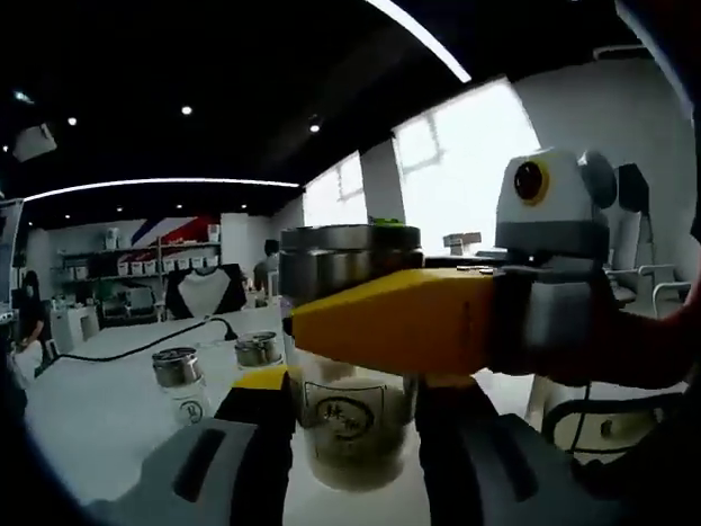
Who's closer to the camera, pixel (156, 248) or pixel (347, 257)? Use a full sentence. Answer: When pixel (156, 248) and pixel (347, 257) are compared by distance to the camera, the closer is pixel (347, 257).
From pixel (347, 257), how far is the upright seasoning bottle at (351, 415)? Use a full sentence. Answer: Pixel (347, 257) and the upright seasoning bottle at (351, 415) are 0.05 meters apart.
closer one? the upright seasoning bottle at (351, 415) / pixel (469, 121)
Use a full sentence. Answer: For the upright seasoning bottle at (351, 415) versus pixel (469, 121), closer to the camera is the upright seasoning bottle at (351, 415).
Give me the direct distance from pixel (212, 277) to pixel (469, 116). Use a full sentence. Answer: Pixel (212, 277) and pixel (469, 116) sit about 2.79 meters from each other.
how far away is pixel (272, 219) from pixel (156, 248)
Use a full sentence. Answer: Pixel (272, 219) lies at a distance from pixel (156, 248) of about 2.90 meters.
